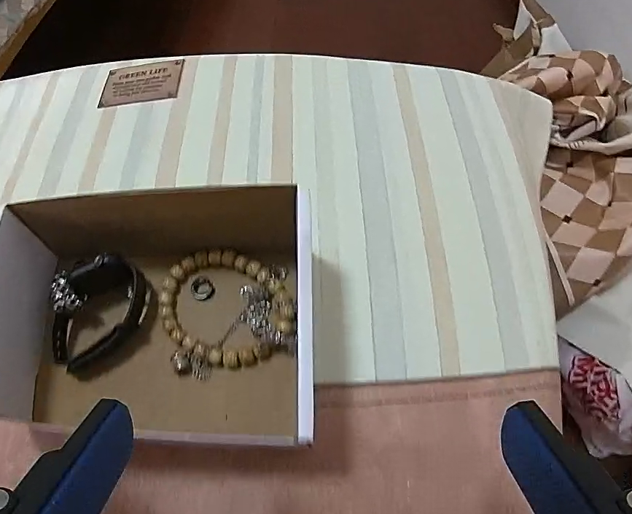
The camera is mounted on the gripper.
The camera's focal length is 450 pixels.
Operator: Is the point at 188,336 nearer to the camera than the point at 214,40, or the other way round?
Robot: point at 188,336
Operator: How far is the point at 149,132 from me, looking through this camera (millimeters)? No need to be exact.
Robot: 324
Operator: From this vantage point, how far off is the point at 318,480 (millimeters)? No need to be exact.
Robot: 217
